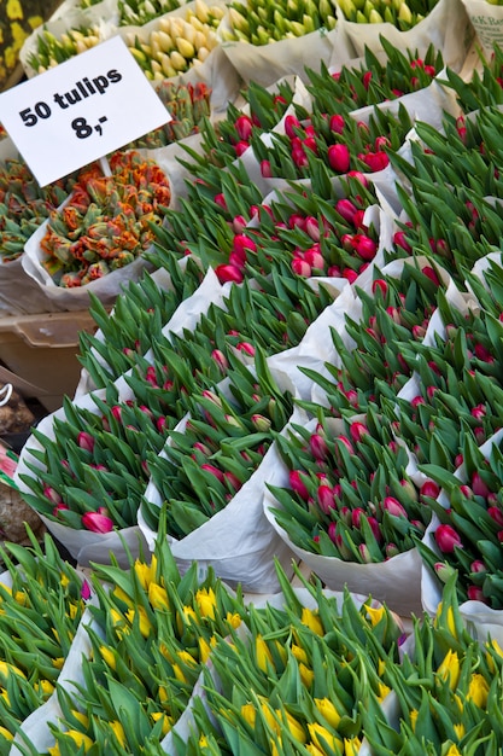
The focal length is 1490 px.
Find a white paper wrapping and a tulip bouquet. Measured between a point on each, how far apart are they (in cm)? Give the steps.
White paper wrapping: at (234, 531), depth ≈ 207.4 cm
Tulip bouquet: at (221, 477), depth ≈ 210.4 cm
Gap across the image ≈ 7.6 cm
Depth gap = 210.4 - 207.4 = 3.0 cm
Straight-line distance = √(gap across the image² + depth gap²) = √(7.6² + 3.0²) = 8.2 cm
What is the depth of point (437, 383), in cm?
204.8
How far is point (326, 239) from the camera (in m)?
2.362
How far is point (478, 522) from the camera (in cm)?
184.7
